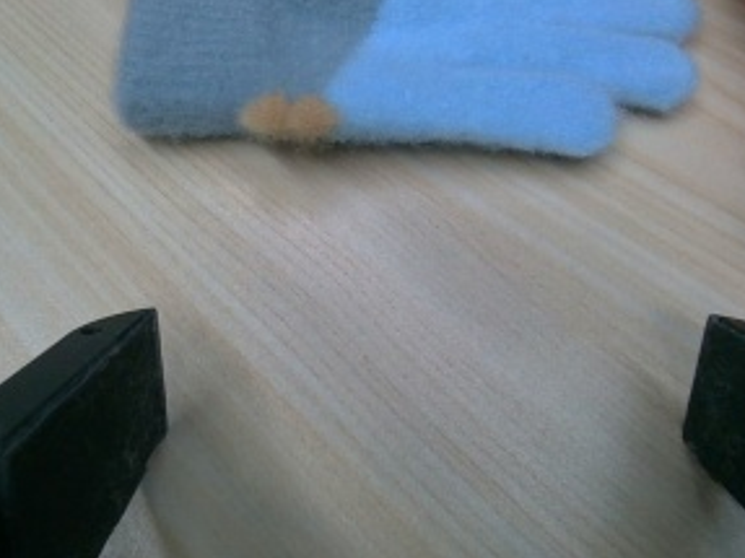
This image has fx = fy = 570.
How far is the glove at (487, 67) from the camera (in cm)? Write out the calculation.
Actual size ~ 12.8 cm
Edges: (120, 67), (694, 67)
Size in pixels = 694 - 120 = 574 px
Distance from the camera = focal length * actual size / size in pixels = 570 * 12.8 / 574 = 12.7 cm
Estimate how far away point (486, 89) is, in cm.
12.2
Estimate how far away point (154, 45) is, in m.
0.12
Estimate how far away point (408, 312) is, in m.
0.11
